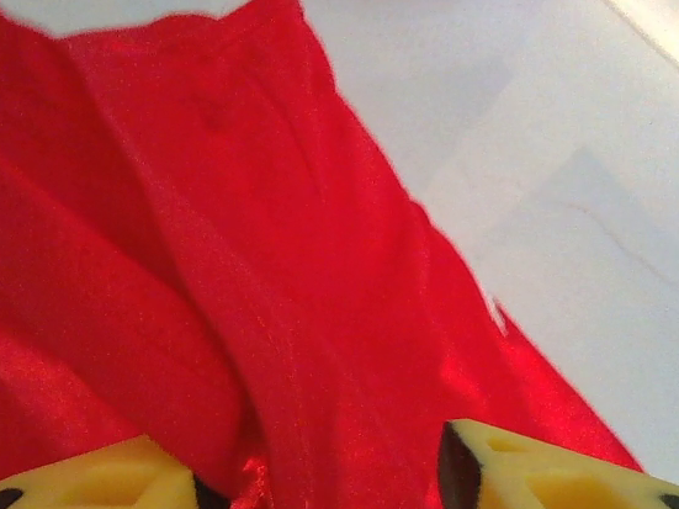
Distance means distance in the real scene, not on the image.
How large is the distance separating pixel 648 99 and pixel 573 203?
198 mm

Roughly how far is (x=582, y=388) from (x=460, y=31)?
0.890ft

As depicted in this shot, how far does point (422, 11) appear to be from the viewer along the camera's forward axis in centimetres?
36.4

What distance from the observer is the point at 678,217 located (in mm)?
348

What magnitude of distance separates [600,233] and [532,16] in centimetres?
23.1

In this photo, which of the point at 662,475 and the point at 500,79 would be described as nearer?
the point at 662,475

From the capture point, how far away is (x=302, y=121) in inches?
9.03

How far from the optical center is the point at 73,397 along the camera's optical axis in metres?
0.151

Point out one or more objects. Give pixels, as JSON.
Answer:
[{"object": "t-shirt", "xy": [186, 219]}]

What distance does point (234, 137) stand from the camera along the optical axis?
0.697 ft

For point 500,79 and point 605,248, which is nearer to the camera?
point 605,248

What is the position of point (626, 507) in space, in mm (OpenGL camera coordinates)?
(37, -32, -61)

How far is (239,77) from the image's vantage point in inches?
9.12

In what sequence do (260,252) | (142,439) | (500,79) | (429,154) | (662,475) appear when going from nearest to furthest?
1. (142,439)
2. (260,252)
3. (662,475)
4. (429,154)
5. (500,79)

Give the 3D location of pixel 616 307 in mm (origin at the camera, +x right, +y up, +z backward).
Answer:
(157, -30, -275)

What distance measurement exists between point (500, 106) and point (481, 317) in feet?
0.585

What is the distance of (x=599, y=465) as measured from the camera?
0.234 ft

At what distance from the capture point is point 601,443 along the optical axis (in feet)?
0.701
